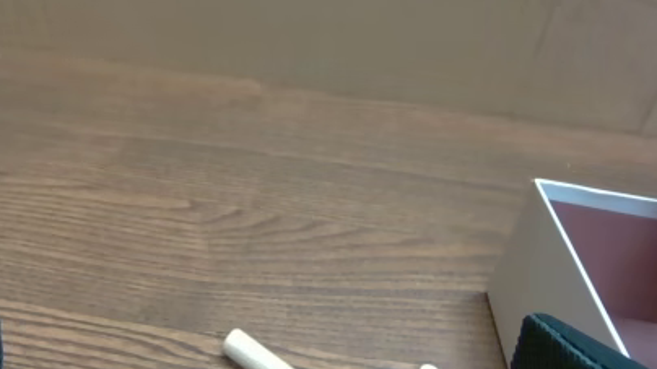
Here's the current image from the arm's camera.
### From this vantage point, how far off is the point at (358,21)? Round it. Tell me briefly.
The depth of the point at (358,21) is 23 in.

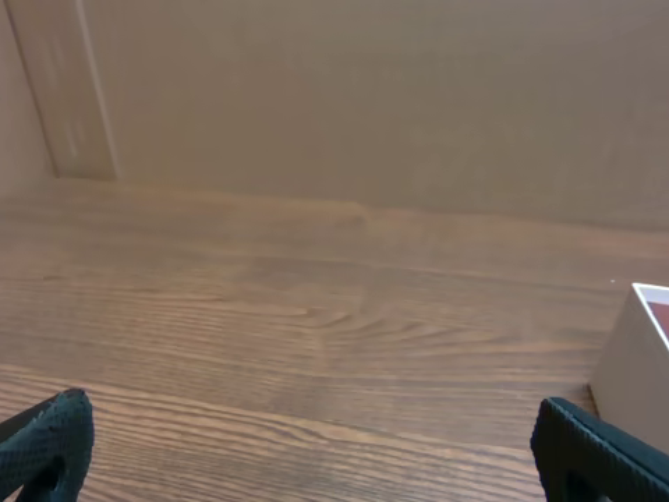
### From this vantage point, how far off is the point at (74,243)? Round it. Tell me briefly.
The depth of the point at (74,243) is 20 in.

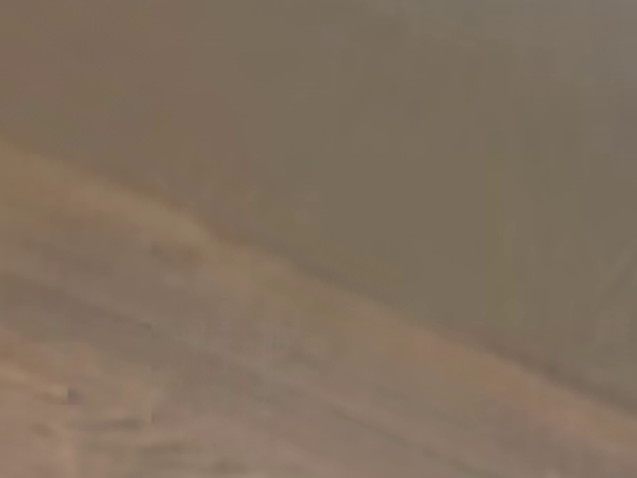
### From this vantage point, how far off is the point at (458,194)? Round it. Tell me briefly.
The depth of the point at (458,194) is 25 in.

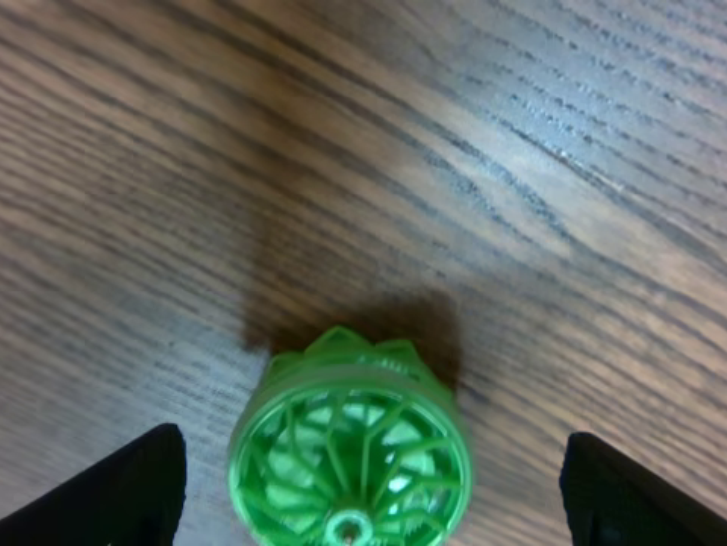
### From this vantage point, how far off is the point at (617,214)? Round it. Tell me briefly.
The depth of the point at (617,214) is 4 in.

